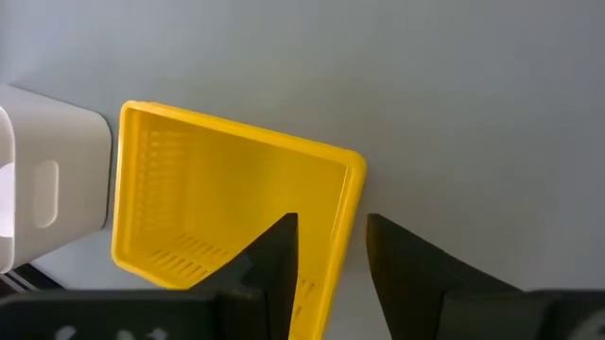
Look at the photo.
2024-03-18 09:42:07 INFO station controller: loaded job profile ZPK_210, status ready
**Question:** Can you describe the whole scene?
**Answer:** An empty yellow plastic basket sits on a plain grey surface, with a white container to its left. The dark fingers of a gripper reach in from the bottom edge, partly in front of the basket. The right side of the surface is clear.

**Question:** Determine whether the yellow basket seen at column 227, row 204 is located at a distance greater than 100 mm from the camera. Format: JSON
**Answer:** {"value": true}

**Question:** Could you estimate how far the point at column 320, row 31 is from the camera? Report lengths in mm. A rough figure will do. Format: JSON
**Answer:** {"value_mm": 220}

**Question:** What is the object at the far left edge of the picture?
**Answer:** A white plastic container

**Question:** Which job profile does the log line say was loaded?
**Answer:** The log line says job profile ZPK_210 was loaded.

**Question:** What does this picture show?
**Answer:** It shows a gripper's dark fingers over a grey surface with an empty yellow basket and a white container.

**Question:** So how much further back is the point at column 209, row 57 than the point at column 130, row 115, then? Report lengths in mm. A rough figure will do. Format: JSON
**Answer:** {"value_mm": 53}

**Question:** Next, the distance between the point at column 430, row 229 and the yellow basket seen at column 227, row 204. Report lengths in mm. A rough figure will do. Format: JSON
**Answer:** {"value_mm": 164}

